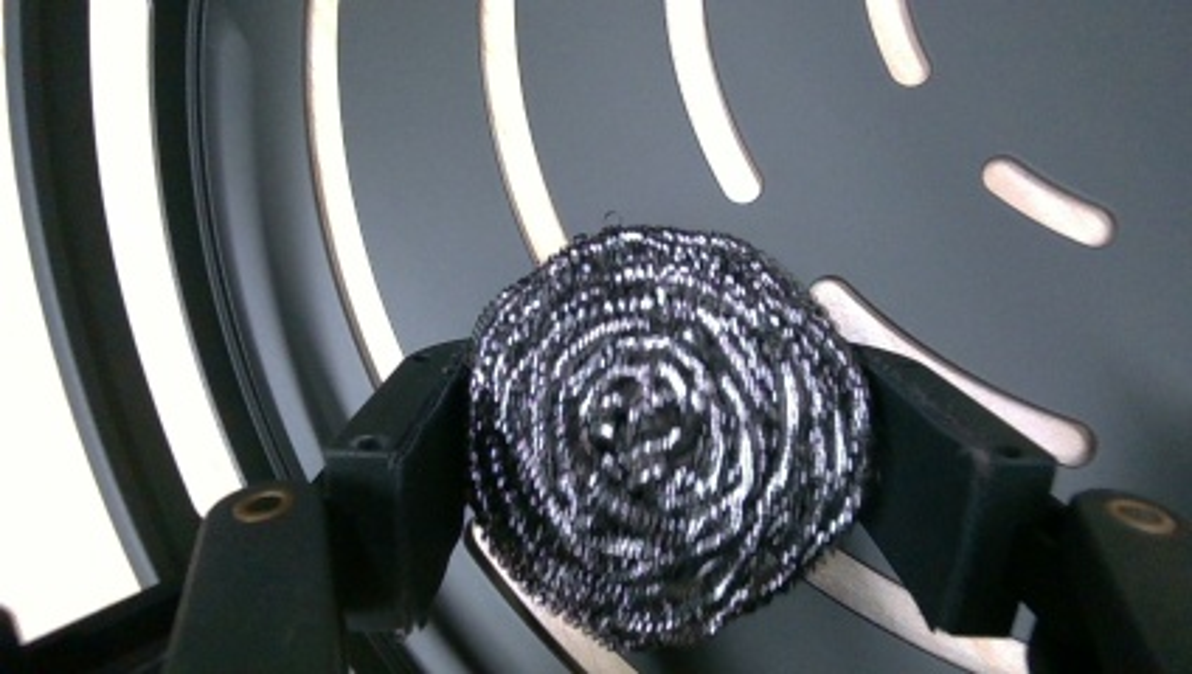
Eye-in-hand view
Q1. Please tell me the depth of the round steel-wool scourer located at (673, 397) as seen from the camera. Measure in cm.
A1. I'd say 6.7 cm.

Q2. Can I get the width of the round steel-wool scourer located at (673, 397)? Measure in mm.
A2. Maybe 48 mm.

